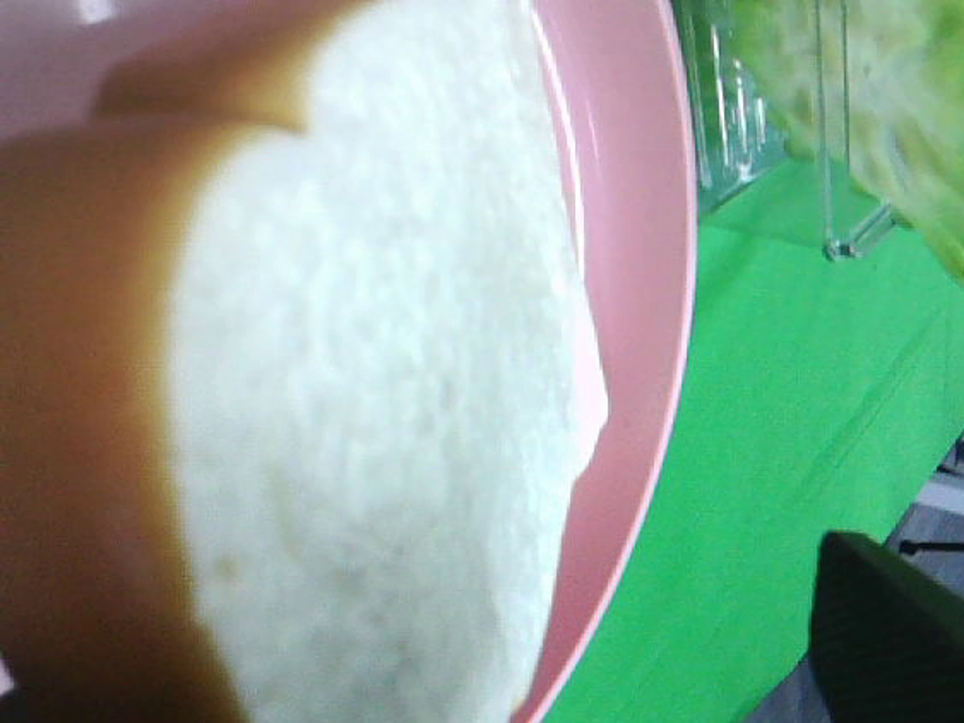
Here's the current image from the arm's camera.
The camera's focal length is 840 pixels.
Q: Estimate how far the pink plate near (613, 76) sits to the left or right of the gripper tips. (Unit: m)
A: 0.016 meters to the right.
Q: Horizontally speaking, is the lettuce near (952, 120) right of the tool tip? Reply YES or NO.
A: YES
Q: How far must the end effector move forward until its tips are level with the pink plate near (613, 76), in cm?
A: Close to 8.6 centimeters.
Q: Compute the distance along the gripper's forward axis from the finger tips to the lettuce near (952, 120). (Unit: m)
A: 0.074 meters ahead.
